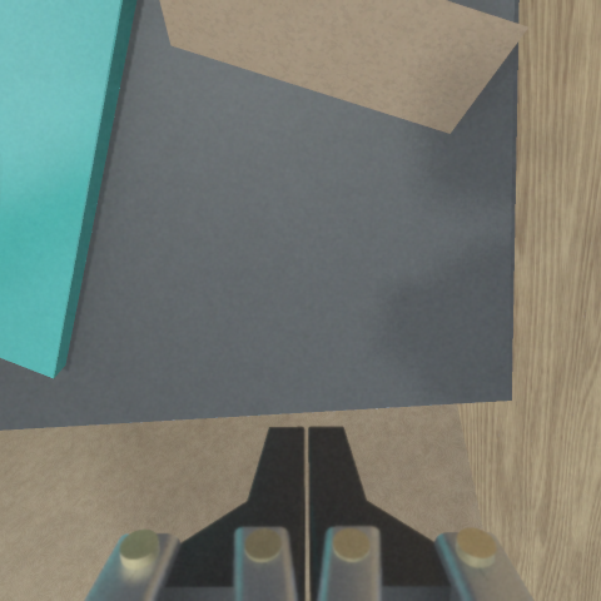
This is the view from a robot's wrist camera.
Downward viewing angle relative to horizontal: 58°
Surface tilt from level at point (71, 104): 0°
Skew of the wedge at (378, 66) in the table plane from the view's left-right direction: 15°
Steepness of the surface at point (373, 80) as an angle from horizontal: 46°
